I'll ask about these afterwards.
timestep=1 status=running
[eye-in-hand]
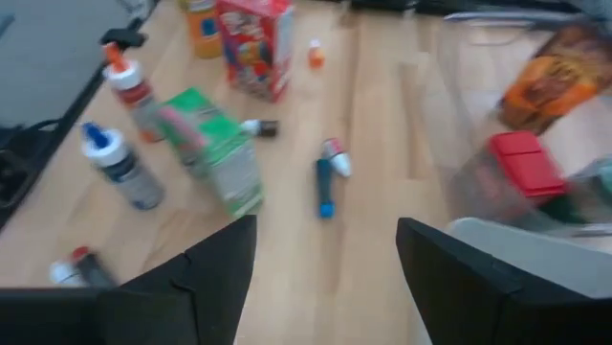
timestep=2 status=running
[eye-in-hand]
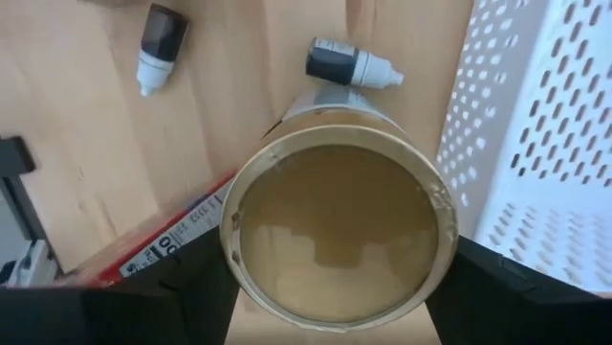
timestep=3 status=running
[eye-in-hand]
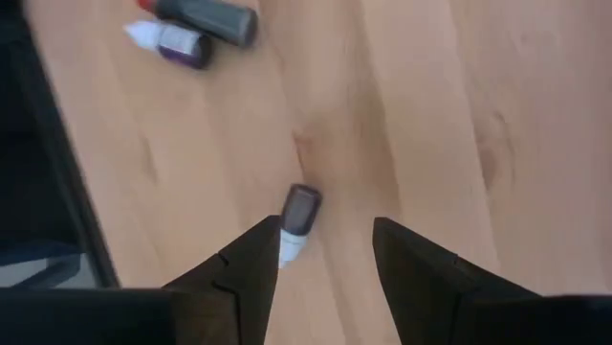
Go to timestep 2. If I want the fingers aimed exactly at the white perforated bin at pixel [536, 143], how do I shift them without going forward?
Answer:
Right: 114 mm and up: 13 mm.
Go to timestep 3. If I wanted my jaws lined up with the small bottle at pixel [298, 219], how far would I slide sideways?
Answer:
Left: 14 mm.
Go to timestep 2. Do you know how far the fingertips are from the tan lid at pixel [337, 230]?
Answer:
33 mm.
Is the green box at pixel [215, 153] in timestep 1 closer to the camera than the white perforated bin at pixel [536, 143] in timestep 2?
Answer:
No.
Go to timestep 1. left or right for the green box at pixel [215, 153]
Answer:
Left.
